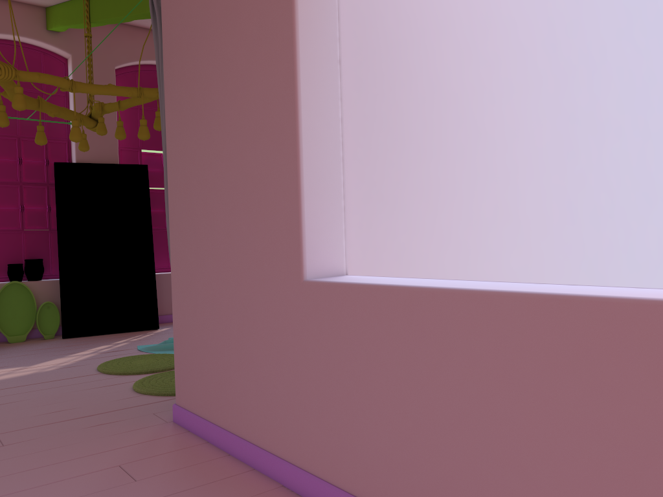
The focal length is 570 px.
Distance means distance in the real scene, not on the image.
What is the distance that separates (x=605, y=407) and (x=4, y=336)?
7191mm

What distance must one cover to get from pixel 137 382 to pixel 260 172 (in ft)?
8.51

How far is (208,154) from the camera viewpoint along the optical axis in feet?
10.0

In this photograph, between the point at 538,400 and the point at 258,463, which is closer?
the point at 538,400

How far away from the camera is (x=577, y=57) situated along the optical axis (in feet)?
12.8

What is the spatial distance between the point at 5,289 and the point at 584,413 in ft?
23.0

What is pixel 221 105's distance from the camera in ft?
9.59

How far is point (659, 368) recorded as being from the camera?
51.4 inches

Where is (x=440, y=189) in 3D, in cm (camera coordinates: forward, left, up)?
(305, -58, 35)

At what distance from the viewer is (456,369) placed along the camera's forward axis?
177cm

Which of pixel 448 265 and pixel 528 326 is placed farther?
pixel 448 265

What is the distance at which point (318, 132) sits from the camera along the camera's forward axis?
8.07 feet

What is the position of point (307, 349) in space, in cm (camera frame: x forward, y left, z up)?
(240, 10, -39)

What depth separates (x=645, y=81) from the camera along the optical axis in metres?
4.53

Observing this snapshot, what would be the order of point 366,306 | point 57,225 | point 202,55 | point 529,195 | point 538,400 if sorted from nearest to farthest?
1. point 538,400
2. point 366,306
3. point 202,55
4. point 529,195
5. point 57,225

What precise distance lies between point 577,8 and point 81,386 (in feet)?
15.1

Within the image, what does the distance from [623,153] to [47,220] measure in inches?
261

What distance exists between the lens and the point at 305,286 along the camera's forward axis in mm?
2394

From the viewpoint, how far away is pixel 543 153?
3.65 m

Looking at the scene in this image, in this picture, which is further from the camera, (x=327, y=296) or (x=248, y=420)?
(x=248, y=420)

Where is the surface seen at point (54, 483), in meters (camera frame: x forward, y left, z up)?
(2.67, 1.29, -1.06)

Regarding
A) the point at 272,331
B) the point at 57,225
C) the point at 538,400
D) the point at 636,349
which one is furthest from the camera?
the point at 57,225

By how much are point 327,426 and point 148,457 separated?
1.18m
